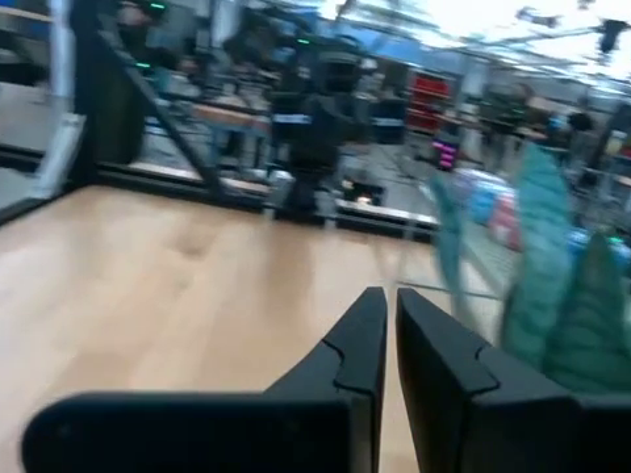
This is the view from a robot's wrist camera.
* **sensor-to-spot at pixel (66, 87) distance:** 26.8 inches
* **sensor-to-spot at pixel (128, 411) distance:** 1.4 inches
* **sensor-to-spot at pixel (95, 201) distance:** 26.1 inches
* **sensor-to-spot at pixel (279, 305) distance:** 18.7 inches
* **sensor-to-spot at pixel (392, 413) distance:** 13.6 inches
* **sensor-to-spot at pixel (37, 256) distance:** 19.0 inches
